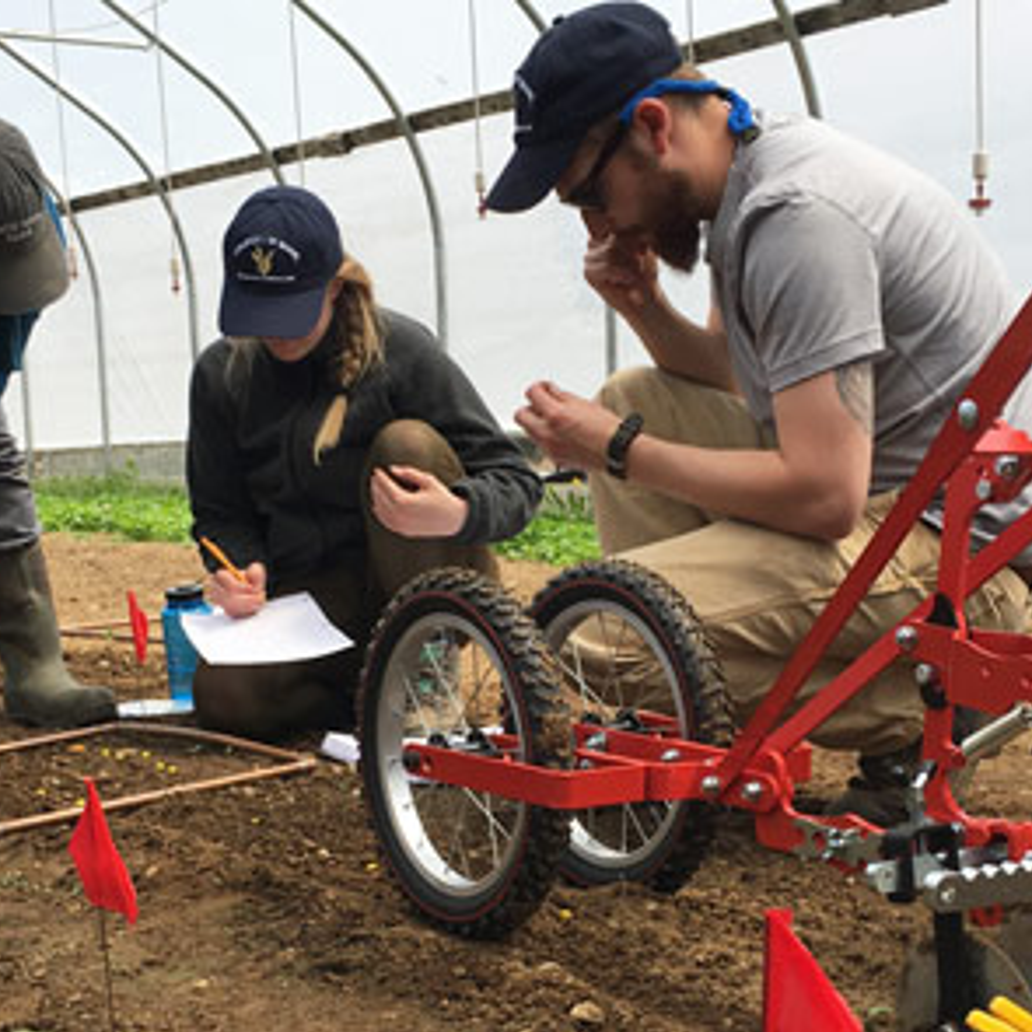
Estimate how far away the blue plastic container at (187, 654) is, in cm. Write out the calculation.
Edge pixels: (192, 583), (172, 702)
True span ~ 31.2 cm
Apparent span = sqrt((192 - 172)**2 + (702 - 583)**2) = 121 px
Focal length ~ 1630 px
Distance from the camera = focal length * true span / apparent span = 1630 * 31.2 / 121 = 420.3 cm
